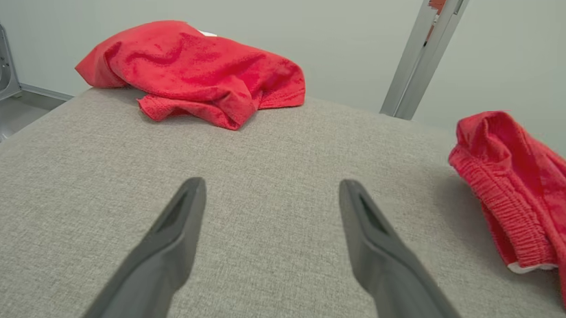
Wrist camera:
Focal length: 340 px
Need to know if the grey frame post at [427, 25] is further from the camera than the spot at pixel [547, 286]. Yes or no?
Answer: yes
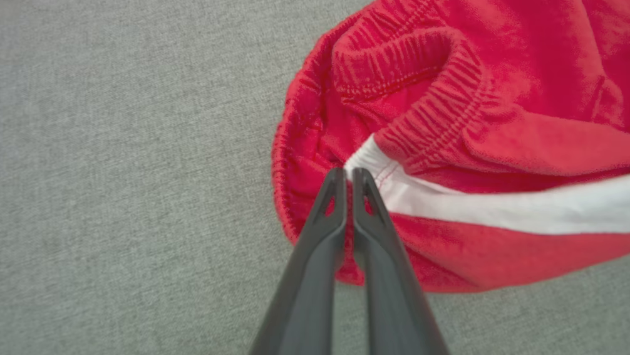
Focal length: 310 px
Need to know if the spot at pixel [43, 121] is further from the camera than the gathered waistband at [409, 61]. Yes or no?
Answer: yes
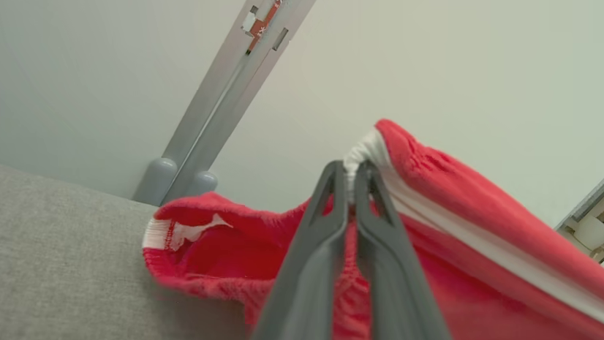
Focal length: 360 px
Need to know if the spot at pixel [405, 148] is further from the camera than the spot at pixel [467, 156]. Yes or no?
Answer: no
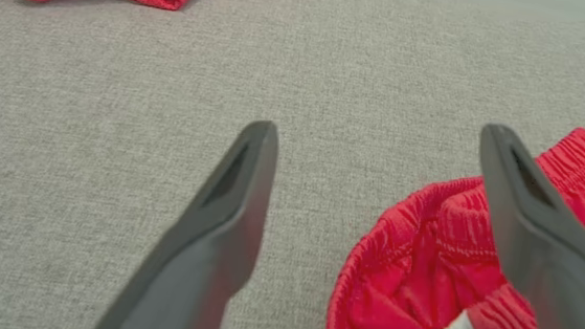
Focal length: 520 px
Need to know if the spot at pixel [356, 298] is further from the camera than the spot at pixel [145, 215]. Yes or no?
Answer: no
